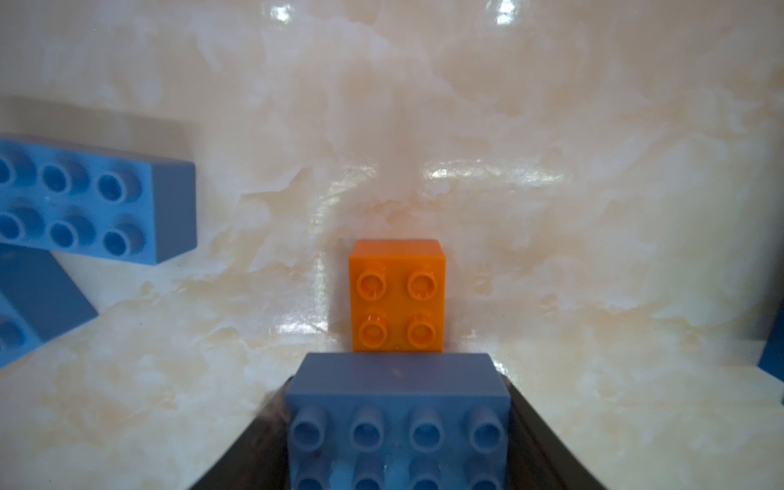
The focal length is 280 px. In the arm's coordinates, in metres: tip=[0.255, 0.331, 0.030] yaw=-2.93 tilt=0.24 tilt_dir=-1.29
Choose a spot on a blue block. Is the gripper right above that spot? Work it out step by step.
Blue block: pixel (401, 421)
Where the gripper would land: (391, 398)
Error right in the picture ~ 0.003 m
Error up in the picture ~ 0.009 m (measured in the arm's xy plane; from this camera angle, the point appears below the landing spot)
Picture right, in the arm's axes = (cos(yaw), sin(yaw)) = (cos(-2.93), sin(-2.93)) = (-0.978, -0.210)
Picture up, in the arm's axes = (-sin(yaw), cos(yaw)) = (0.210, -0.978)
Move = error right * picture right + error up * picture up = 0.003 * (-0.978, -0.210) + 0.009 * (0.210, -0.978) = (-0.001, -0.009) m
Target = tip + move = (0.255, 0.331) + (-0.001, -0.009) = (0.254, 0.322) m
Length of the move = sqrt((-0.001)**2 + (-0.009)**2) = 0.009 m
Lined up (within 0.02 m)? 0.009 < 0.02, so yes
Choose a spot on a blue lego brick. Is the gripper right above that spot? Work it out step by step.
Blue lego brick: pixel (85, 201)
Where the gripper would land: (391, 398)
Error right in the picture ~ -0.096 m
Error up in the picture ~ 0.063 m
Picture right, in the arm's axes = (cos(yaw), sin(yaw)) = (cos(-2.93), sin(-2.93)) = (-0.978, -0.210)
Picture up, in the arm's axes = (-sin(yaw), cos(yaw)) = (0.210, -0.978)
Move = error right * picture right + error up * picture up = -0.096 * (-0.978, -0.210) + 0.063 * (0.210, -0.978) = (0.107, -0.041) m
Target = tip + move = (0.255, 0.331) + (0.107, -0.041) = (0.362, 0.290) m
Length of the move = sqrt(0.107**2 + (-0.041)**2) = 0.115 m
Lined up (within 0.02 m)? 0.115 >= 0.02, so no
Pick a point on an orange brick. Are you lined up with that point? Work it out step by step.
Orange brick: pixel (396, 269)
Where the gripper would land: (391, 398)
Error right in the picture ~ 0.001 m
Error up in the picture ~ 0.043 m
Picture right, in the arm's axes = (cos(yaw), sin(yaw)) = (cos(-2.93), sin(-2.93)) = (-0.978, -0.210)
Picture up, in the arm's axes = (-sin(yaw), cos(yaw)) = (0.210, -0.978)
Move = error right * picture right + error up * picture up = 0.001 * (-0.978, -0.210) + 0.043 * (0.210, -0.978) = (0.008, -0.042) m
Target = tip + move = (0.255, 0.331) + (0.008, -0.042) = (0.263, 0.289) m
Length of the move = sqrt(0.008**2 + (-0.042)**2) = 0.043 m
Lined up (within 0.02 m)? 0.043 >= 0.02, so no
